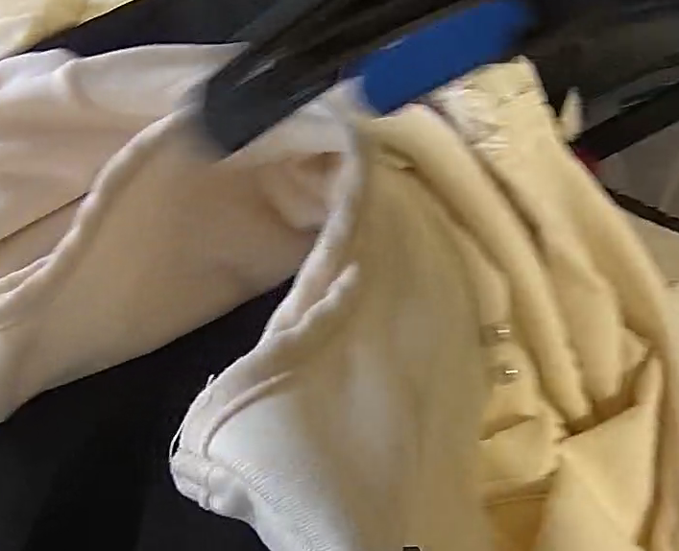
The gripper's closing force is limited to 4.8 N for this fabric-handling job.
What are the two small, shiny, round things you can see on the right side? They look like metal snaps or studs on the fabric.
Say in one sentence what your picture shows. It shows a close view of crumpled pale and cream-coloured cloth on a dark surface, with a blurry black and blue object above it.
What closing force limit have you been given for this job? 4.8 N
Checking: how far is the point at (560,196) from my camera right now (metres)? Approximately 0.304m.
Which is farther from the spot the photo was taken from, the point at (490,179) or the cream garment at (142,243)? The point at (490,179).
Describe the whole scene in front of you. Pale pink, white and yellowish-cream fabric lies bunched in folds over a dark surface. A blurry black object with a bright blue part reaches in from the top, probably part of the gripper. The cream fabric on the right has two small shiny round fasteners on it.
